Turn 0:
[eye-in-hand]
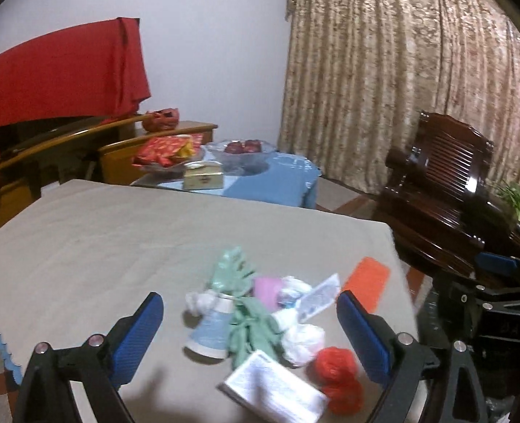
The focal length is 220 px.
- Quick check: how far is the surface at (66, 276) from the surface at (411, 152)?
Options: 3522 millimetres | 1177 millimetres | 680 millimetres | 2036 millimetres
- 2036 millimetres
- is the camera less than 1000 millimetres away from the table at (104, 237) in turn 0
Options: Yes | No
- Yes
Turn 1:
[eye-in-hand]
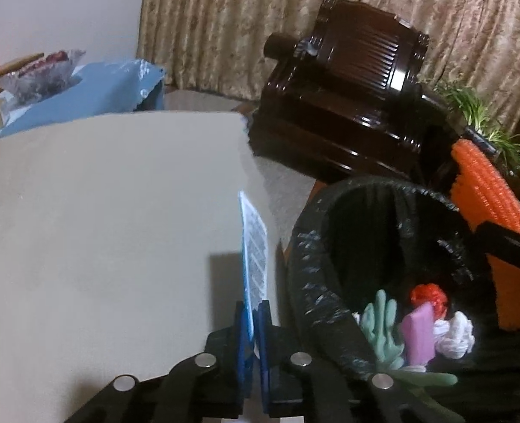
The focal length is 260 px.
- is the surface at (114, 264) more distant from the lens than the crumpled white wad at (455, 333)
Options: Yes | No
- No
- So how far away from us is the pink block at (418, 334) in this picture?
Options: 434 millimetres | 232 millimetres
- 232 millimetres
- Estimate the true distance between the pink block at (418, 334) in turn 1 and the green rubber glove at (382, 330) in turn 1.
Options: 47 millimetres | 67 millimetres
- 47 millimetres
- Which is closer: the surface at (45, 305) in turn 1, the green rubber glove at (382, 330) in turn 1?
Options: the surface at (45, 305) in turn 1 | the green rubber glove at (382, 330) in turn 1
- the surface at (45, 305) in turn 1
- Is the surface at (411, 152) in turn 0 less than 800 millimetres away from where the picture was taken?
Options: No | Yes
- No
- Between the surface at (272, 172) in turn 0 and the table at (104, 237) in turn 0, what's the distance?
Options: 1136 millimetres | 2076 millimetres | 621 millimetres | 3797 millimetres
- 621 millimetres
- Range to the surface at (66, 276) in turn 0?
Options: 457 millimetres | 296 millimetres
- 296 millimetres
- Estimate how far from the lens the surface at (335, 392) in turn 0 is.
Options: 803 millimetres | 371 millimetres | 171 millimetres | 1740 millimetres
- 171 millimetres
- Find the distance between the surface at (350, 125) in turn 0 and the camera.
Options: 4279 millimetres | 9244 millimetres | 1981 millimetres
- 1981 millimetres
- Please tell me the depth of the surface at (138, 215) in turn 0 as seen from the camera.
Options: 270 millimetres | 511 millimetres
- 511 millimetres
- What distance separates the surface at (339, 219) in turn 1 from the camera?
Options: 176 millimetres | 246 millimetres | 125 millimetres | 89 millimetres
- 246 millimetres
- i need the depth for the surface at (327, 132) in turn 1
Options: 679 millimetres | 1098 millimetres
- 1098 millimetres
